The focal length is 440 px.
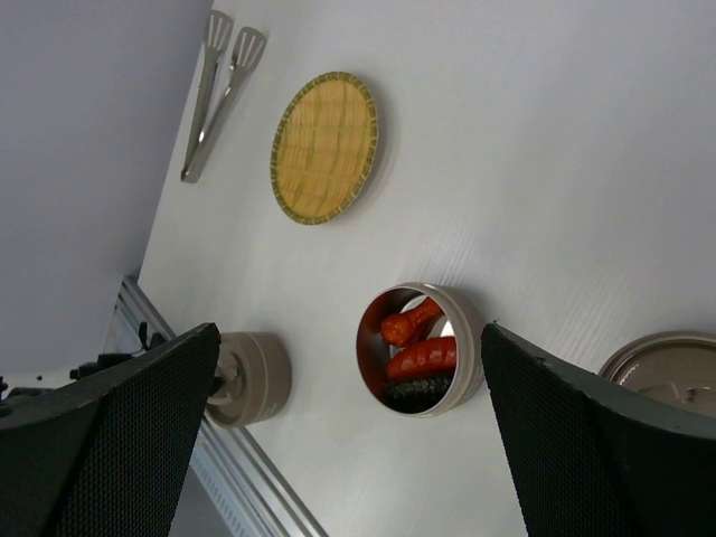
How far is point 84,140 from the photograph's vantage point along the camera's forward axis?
30.45 inches

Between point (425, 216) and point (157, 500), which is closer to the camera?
point (157, 500)

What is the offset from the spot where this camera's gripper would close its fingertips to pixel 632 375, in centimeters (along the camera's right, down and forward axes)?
(19.3, 5.1, 15.0)

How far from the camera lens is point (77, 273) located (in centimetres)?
86.7

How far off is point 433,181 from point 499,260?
4.11 inches

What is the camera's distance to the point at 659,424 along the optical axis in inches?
2.72

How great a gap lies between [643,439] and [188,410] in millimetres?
108

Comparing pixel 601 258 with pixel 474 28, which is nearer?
pixel 601 258

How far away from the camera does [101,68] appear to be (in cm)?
74.4

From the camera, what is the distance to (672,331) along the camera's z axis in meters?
0.29

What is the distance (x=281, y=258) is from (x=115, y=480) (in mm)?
500

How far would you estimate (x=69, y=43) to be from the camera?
70.1cm

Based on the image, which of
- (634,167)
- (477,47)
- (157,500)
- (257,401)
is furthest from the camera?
(257,401)

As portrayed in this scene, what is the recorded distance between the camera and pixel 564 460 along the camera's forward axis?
9.2 cm

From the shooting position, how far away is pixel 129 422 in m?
0.09

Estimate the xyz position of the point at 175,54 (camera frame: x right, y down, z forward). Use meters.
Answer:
(-0.341, -0.407, 0.809)

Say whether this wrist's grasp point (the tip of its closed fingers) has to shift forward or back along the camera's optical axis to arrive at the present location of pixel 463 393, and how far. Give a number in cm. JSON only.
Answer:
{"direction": "forward", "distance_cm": 20.4}

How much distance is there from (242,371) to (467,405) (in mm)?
268

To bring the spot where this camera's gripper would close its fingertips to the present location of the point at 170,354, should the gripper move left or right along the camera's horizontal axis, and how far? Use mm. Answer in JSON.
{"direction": "left", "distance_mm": 44}

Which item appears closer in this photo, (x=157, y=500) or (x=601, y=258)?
(x=157, y=500)

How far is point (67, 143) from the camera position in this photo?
2.488 ft

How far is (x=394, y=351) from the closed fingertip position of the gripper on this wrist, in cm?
28.7

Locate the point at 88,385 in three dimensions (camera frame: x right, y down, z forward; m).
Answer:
(-0.057, 0.024, 0.091)

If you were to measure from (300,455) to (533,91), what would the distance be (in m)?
0.46

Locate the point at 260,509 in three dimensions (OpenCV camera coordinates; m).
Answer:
(-0.128, 0.312, 0.571)

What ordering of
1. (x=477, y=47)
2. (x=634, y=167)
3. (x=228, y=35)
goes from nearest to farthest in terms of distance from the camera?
1. (x=634, y=167)
2. (x=477, y=47)
3. (x=228, y=35)

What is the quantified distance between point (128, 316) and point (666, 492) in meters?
0.98
